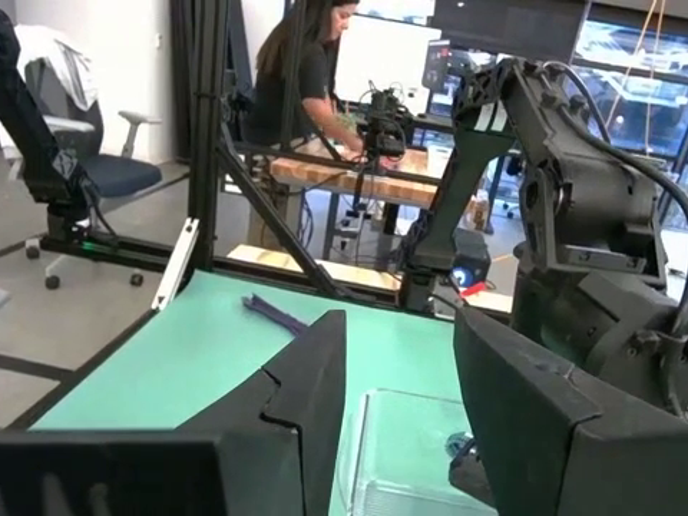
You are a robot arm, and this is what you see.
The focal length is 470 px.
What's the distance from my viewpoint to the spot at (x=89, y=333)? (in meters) 1.99
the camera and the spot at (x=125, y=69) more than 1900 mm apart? Yes
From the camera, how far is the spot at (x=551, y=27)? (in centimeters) 336
